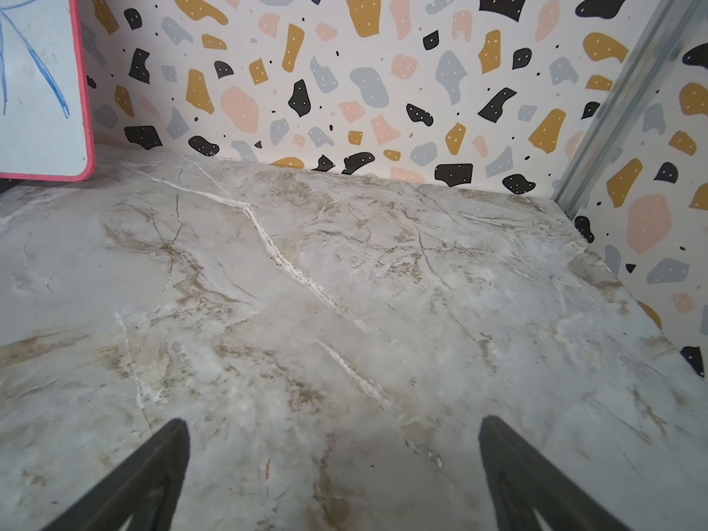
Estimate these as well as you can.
- Distance of point (x=393, y=274) from the lens?
- Around 292 mm
- Report the depth value at point (x=1, y=152).
- Around 299 mm
- Depth check: which is nearer the camera, point (x=226, y=426) or point (x=85, y=198)?
- Point (x=226, y=426)
